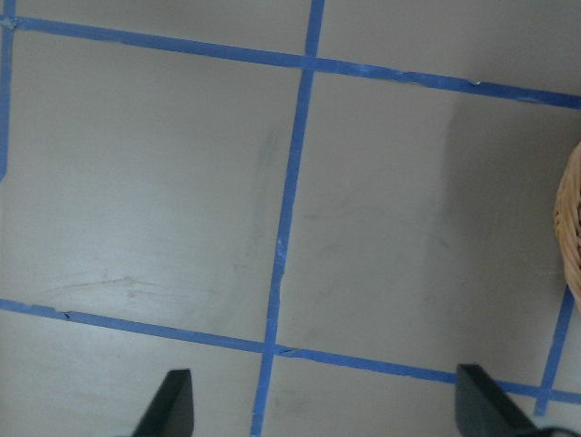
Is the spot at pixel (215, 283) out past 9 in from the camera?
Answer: Yep
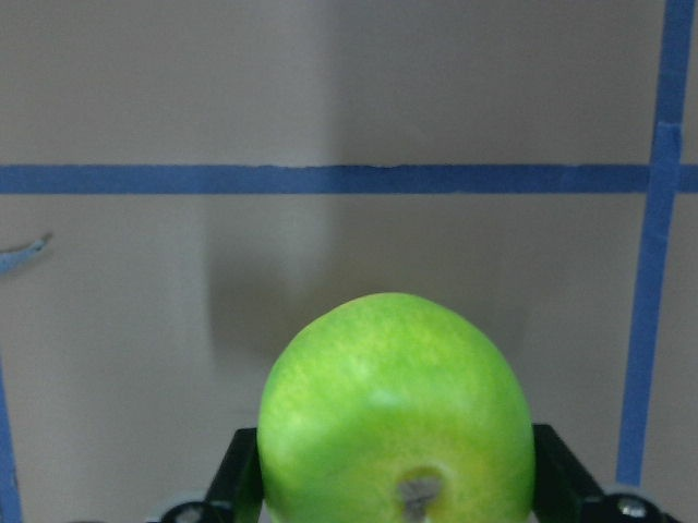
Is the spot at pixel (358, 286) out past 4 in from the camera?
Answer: Yep
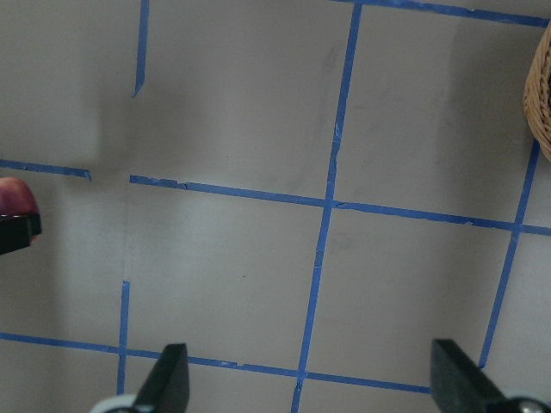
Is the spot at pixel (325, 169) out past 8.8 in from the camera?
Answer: Yep
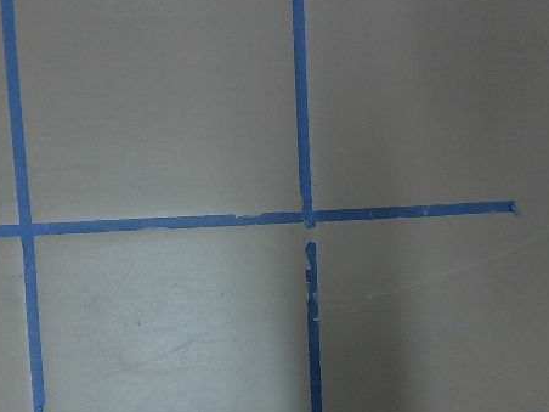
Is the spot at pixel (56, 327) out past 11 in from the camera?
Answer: Yep
